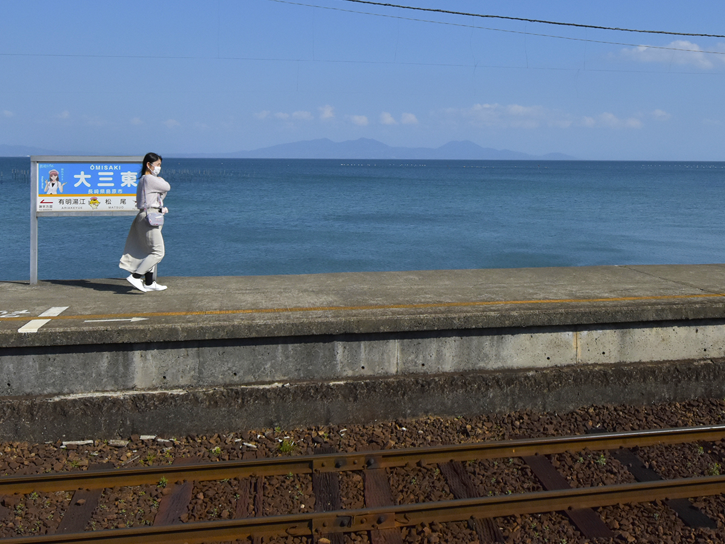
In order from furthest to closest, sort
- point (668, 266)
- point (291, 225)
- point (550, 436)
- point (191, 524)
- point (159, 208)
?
point (291, 225) > point (668, 266) > point (159, 208) > point (550, 436) > point (191, 524)

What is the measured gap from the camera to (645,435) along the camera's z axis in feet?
22.3

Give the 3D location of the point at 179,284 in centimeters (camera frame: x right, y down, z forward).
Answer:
(-221, 15, 1037)

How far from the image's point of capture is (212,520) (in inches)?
216

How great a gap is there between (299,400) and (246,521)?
2.43 m

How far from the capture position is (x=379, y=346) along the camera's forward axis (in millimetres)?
7972

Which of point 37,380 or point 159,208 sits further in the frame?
point 159,208

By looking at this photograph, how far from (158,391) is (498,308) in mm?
3401

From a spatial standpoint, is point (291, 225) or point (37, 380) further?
point (291, 225)

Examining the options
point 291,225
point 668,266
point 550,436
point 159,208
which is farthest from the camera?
point 291,225

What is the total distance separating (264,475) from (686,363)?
14.9 feet

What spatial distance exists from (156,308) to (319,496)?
3440mm

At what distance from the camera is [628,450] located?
269 inches

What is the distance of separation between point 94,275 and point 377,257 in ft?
35.7

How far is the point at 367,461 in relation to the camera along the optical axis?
21.5 ft

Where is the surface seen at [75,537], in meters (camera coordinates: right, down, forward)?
(-1.74, 1.62, 5.27)

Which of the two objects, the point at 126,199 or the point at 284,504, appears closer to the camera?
the point at 284,504

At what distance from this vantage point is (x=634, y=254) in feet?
105

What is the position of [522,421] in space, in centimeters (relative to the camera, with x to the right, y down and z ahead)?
(153, 143, 782)

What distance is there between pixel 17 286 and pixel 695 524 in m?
8.25

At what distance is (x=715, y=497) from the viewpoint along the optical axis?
19.1 feet

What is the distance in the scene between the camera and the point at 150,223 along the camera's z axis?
9.35 meters

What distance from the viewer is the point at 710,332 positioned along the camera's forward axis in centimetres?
846
